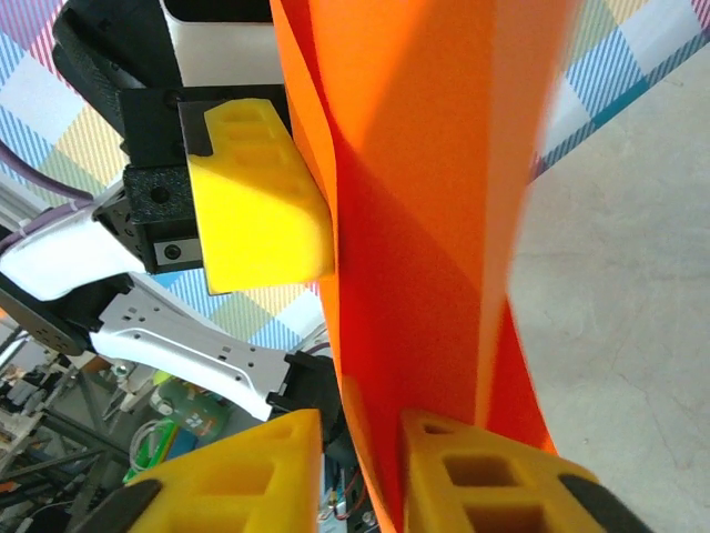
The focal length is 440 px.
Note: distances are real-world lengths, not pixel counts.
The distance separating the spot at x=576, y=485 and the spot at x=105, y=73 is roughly 226 mm.
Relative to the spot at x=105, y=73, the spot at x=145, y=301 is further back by 257 mm.
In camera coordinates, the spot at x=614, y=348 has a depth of 384 mm.
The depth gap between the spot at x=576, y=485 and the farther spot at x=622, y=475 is 256 mm.
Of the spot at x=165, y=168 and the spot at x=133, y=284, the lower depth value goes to the spot at x=165, y=168.
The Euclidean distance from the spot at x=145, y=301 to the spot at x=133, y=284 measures 26 mm.
